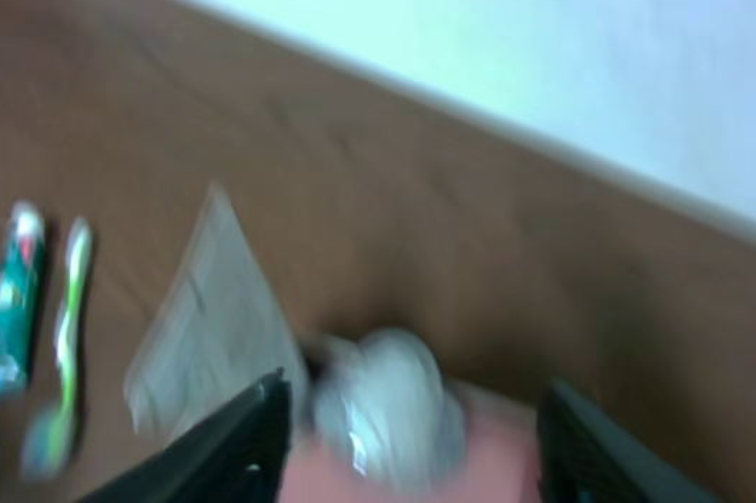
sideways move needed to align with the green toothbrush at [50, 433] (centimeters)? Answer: left by 23.7
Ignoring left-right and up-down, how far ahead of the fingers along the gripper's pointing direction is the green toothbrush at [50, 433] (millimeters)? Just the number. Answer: 149
